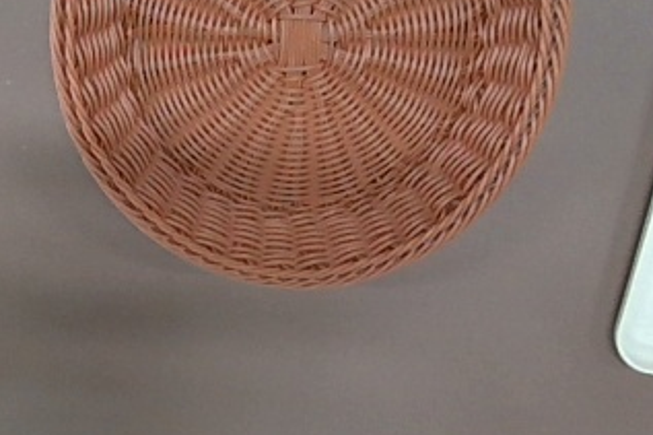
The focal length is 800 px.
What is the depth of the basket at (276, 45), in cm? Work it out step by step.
Actual size ≈ 28.8 cm
Endpoints: (52, 45), (565, 45)
Apparent size = 565 - 52 = 513 px
Distance = focal length · actual size / apparent size = 800 · 28.8 / 513 = 44.9 cm
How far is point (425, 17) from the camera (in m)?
0.48
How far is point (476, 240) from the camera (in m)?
0.55
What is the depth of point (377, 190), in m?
0.53
